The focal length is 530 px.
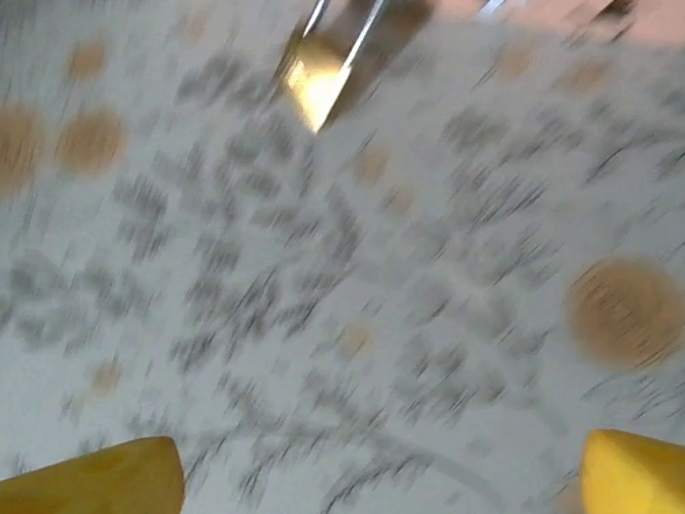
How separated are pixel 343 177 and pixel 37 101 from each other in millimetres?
141

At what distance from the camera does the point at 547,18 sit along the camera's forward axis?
0.20 meters

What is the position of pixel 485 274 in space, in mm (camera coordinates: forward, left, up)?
(192, -52, -7)

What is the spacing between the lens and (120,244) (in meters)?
0.22

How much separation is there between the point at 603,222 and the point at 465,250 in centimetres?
5.1

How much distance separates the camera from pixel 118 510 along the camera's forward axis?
73 millimetres

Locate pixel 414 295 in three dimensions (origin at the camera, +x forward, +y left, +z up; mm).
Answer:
(195, -27, -14)

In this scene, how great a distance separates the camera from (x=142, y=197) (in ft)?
0.73

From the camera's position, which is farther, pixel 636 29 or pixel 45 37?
pixel 45 37

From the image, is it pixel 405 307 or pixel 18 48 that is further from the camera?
pixel 18 48

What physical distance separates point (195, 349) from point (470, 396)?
0.339ft

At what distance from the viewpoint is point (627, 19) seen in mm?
187

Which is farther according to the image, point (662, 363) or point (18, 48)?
point (18, 48)

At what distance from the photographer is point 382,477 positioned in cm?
18.5

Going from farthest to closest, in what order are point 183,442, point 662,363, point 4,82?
point 4,82, point 183,442, point 662,363

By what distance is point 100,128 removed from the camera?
0.757ft

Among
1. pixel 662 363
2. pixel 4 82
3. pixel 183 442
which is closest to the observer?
pixel 662 363

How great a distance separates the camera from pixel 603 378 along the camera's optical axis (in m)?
0.18

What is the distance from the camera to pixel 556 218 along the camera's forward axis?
192 mm

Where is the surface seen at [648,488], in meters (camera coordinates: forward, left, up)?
(0.068, -0.041, -0.031)

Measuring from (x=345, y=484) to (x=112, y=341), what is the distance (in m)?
0.10

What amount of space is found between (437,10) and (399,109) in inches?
1.76

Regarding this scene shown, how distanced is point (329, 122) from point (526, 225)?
8.7 cm
